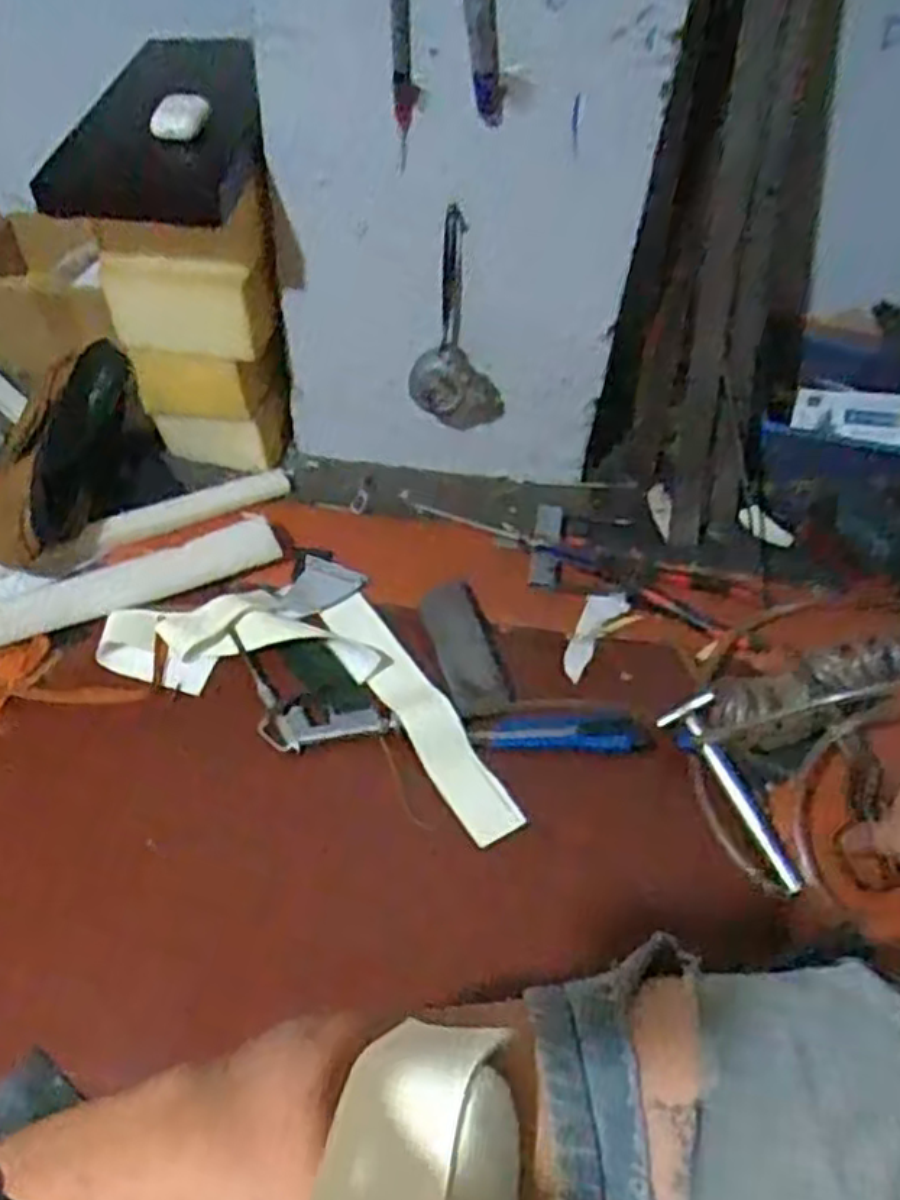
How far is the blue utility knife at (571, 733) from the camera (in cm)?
79.8
